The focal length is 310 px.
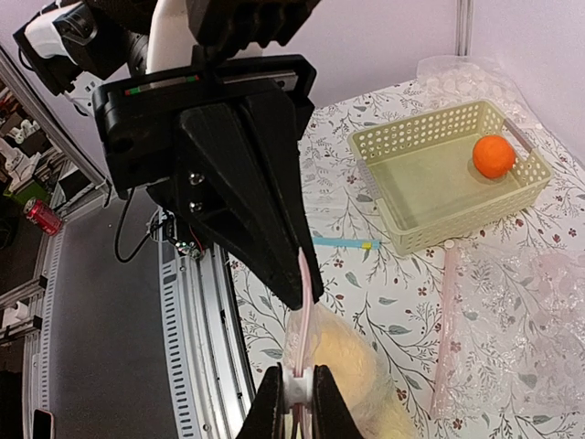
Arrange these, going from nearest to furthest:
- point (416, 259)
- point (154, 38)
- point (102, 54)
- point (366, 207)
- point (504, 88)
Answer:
point (154, 38), point (102, 54), point (416, 259), point (366, 207), point (504, 88)

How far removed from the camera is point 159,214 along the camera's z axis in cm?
62.1

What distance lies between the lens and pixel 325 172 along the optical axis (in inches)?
22.61

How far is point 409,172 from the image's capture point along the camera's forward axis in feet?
1.716

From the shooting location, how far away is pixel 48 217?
2.153 ft

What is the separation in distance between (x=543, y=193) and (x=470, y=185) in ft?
0.486

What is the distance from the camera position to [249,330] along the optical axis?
0.439 meters

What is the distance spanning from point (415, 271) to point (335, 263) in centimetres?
12.0

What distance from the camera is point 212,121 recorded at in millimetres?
101

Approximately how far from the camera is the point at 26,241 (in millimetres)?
732

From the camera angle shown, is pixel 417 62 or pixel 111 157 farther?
pixel 417 62

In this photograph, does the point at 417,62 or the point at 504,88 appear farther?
the point at 417,62

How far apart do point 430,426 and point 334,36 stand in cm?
73.2

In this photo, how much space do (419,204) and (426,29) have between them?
48.8 centimetres

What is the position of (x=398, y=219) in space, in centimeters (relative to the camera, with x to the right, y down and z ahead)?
(16.5, 0.3, 47.6)

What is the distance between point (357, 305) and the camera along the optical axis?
0.422 m

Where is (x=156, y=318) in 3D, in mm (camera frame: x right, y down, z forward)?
(-236, 174, 484)

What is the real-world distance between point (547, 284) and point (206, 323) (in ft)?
1.741

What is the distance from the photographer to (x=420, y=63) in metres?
0.638

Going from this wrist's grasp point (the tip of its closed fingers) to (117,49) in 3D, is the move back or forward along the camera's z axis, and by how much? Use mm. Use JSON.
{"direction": "forward", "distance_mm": 78}

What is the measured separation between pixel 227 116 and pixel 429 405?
15.67 inches

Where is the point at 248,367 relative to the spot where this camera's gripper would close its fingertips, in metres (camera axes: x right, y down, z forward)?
(-0.067, 0.161, 0.316)

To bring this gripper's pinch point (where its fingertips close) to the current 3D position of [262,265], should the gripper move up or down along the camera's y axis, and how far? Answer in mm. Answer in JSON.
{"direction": "up", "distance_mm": 34}

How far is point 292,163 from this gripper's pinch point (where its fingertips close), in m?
0.075

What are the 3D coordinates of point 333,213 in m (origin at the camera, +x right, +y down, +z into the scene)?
(0.066, -0.007, 0.520)

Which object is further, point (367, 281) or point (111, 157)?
point (367, 281)

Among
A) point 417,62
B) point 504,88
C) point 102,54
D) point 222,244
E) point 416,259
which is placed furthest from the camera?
point 417,62
